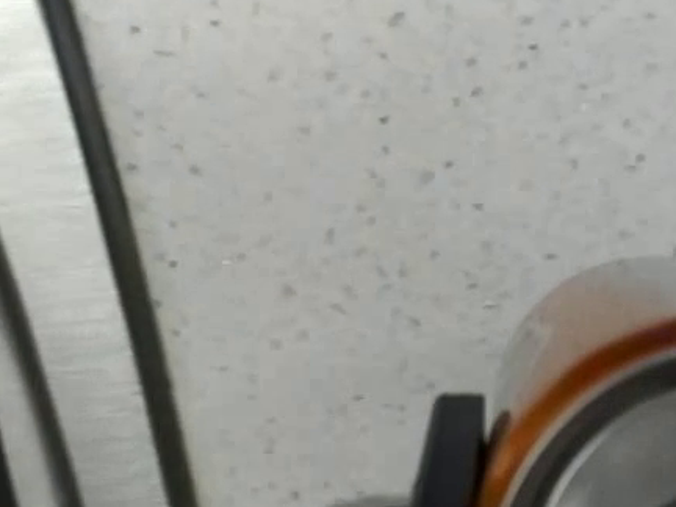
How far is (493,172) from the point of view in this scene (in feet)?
0.915

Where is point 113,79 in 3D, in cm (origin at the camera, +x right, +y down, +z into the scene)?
(-5.4, -4.2, 29.3)

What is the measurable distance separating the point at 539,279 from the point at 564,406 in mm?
158

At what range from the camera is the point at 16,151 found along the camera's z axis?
0.294m

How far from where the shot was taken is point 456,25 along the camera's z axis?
10.83 inches

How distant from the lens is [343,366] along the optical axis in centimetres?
29.4

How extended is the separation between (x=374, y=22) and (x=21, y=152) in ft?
0.302

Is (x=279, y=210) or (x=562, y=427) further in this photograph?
(x=279, y=210)

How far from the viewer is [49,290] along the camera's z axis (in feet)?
0.982

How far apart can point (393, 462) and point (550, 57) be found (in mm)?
109

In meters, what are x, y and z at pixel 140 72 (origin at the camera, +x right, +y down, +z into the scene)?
(-0.047, -0.043, 0.291)

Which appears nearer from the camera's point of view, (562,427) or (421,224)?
(562,427)

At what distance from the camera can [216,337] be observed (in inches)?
11.76

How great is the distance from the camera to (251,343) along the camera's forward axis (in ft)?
0.975

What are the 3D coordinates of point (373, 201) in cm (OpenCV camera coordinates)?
(0.9, -1.3, 28.5)

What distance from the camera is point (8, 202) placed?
297 mm

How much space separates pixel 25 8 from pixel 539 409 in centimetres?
20.0

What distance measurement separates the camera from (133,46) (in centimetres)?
29.0

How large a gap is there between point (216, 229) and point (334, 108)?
0.140 feet

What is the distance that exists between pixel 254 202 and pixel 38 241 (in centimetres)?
5.5
